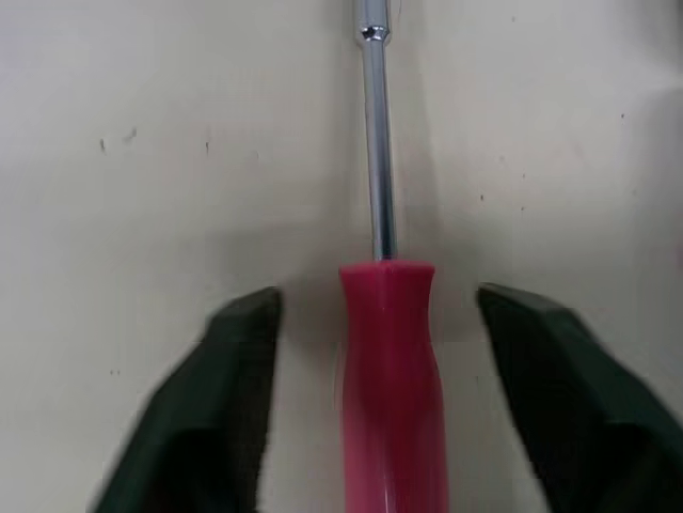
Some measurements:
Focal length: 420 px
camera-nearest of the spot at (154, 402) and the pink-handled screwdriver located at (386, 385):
The spot at (154, 402).
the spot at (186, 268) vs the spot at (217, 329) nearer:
The spot at (217, 329).
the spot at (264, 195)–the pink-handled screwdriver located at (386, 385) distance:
5.2 centimetres.
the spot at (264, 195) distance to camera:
10.1 centimetres.
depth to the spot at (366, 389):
9.2 centimetres.
